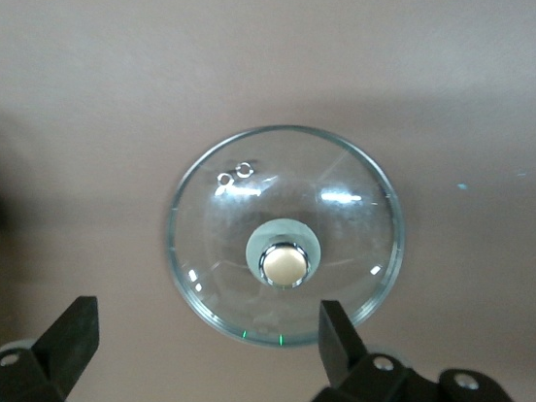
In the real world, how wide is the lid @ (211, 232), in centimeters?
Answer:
About 24.5 cm.
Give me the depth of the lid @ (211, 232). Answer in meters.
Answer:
It's roughly 0.394 m from the lens.
